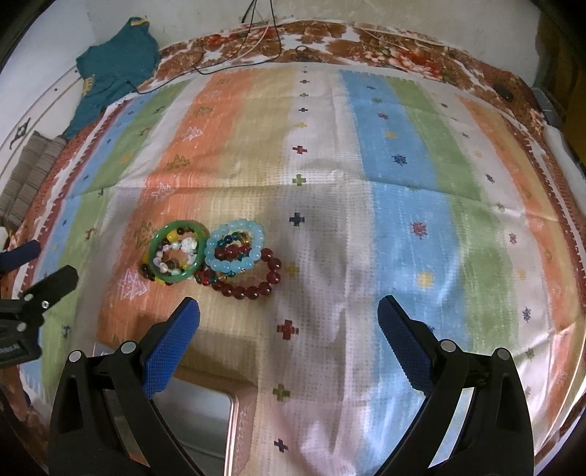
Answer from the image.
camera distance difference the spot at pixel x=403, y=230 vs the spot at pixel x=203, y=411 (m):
0.121
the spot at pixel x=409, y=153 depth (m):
0.289
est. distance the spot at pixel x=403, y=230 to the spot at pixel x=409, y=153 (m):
0.142
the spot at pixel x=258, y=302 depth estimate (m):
0.210
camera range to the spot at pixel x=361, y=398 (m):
0.156
